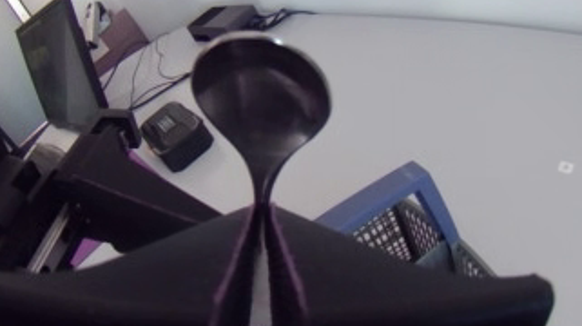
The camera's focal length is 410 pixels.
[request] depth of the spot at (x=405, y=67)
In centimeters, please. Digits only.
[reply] 65.8
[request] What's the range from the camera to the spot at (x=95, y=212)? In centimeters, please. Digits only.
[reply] 15.4
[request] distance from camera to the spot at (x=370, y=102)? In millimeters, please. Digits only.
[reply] 640
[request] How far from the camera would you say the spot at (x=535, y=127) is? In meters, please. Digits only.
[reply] 0.452
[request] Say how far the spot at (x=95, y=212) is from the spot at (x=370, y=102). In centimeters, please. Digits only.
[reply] 54.0
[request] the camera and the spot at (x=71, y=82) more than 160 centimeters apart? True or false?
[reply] False.
